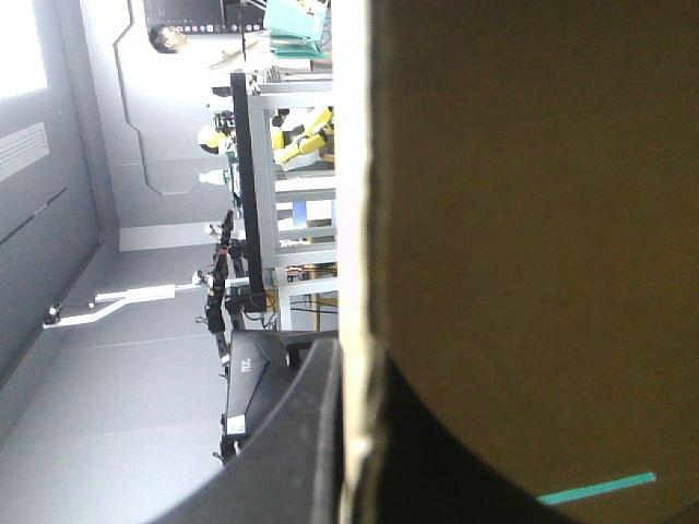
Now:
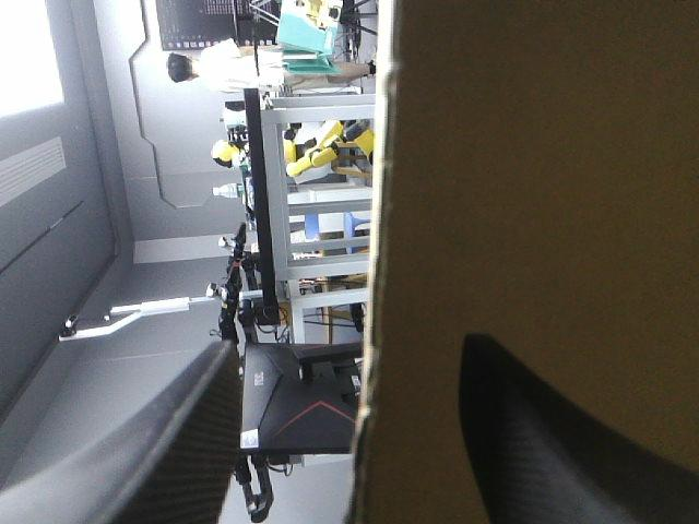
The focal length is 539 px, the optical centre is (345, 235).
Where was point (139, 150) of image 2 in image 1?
[124, 136]
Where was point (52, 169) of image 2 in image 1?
[36, 155]
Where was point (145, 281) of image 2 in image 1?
[131, 268]
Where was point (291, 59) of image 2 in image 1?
[278, 44]
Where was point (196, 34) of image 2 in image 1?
[182, 18]
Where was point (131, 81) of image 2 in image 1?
[116, 65]
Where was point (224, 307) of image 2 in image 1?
[210, 294]
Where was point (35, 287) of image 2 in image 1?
[18, 274]
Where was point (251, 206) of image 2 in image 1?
[238, 193]
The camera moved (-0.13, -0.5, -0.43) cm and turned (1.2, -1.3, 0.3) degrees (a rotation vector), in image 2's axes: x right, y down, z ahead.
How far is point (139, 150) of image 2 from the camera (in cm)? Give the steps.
In image 1: (124, 136)
Lens distortion: small
Corrected for the turn = (124, 136) rotated by (-1.2, 1.3, -0.3) degrees = (138, 150)
Shift in x = 138 - 139 = -1 px, too small to triangulate
Depth ~ 493.0 cm
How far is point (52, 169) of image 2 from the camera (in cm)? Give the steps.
In image 1: (36, 155)
Lens distortion: small
Corrected for the turn = (36, 155) rotated by (-1.2, 1.3, -0.3) degrees = (53, 169)
Shift in x = 53 - 52 = 1 px, too small to triangulate
Depth ~ 423.4 cm
